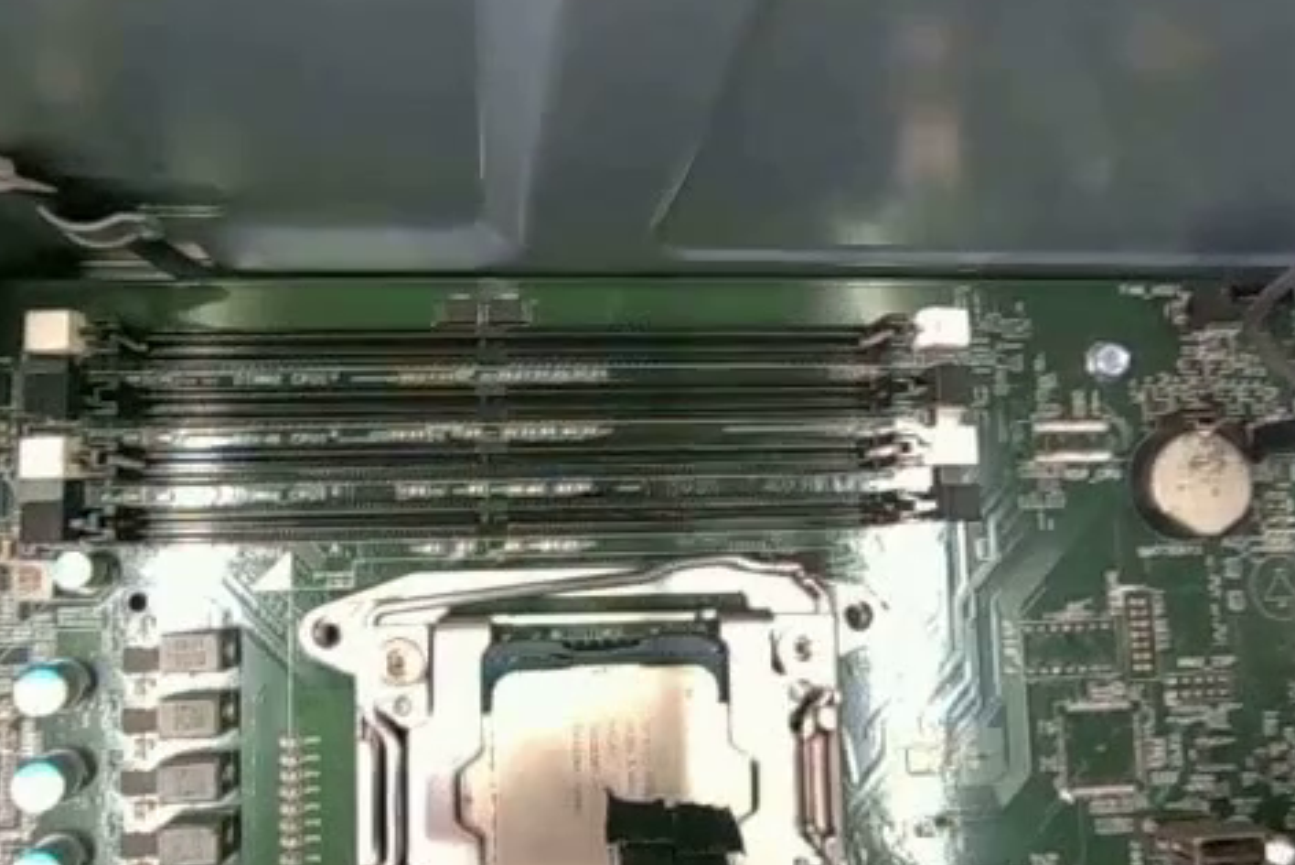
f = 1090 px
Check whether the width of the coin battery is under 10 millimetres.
no
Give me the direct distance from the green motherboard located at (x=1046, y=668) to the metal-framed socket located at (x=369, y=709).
124 millimetres
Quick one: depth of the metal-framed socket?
185 millimetres
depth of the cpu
184 millimetres
